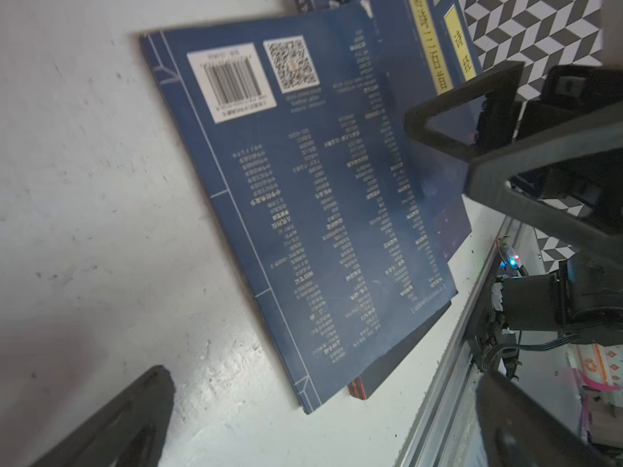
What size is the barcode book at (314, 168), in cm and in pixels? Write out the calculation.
Real size: about 20.0 cm
Opposite edges: (249, 20), (394, 347)
Size in pixels = sqrt((394 - 249)^2 + (347 - 20)^2) = 358 px
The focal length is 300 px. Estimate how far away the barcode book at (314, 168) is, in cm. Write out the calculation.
Depth = focal length * real size / size in pixels = 300 * 20.0 / 358 = 16.8 cm
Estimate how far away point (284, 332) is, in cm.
15.9
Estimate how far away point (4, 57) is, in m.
0.11
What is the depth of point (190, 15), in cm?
17.3
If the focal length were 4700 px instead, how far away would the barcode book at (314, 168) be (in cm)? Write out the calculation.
Depth = focal length * real size / size in pixels = 4700 * 20.0 / 358 = 262.6 cm
